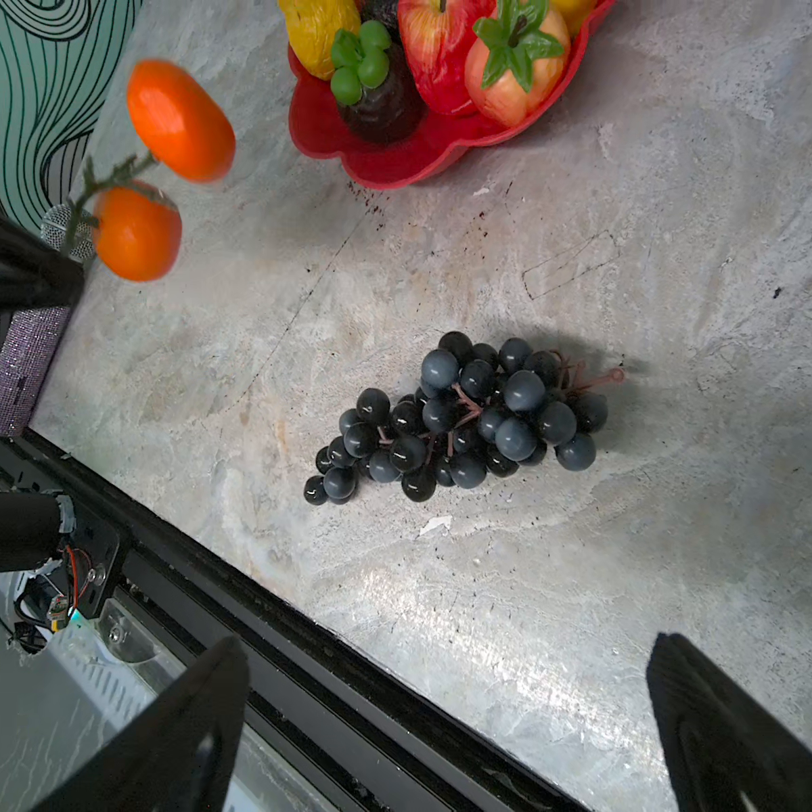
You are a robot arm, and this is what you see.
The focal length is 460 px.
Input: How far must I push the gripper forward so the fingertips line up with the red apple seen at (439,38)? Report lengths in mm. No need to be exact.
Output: 259 millimeters
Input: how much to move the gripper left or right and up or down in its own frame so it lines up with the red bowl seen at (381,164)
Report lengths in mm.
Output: 40 millimeters left, 82 millimeters up
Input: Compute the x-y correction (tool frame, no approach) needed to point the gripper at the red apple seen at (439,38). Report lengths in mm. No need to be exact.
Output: 1 millimeter left, then 143 millimeters up
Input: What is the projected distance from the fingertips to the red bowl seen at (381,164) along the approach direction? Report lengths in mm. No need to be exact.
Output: 277 millimeters
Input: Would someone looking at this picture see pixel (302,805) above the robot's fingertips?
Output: no
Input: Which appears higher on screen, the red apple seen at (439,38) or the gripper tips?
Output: the red apple seen at (439,38)
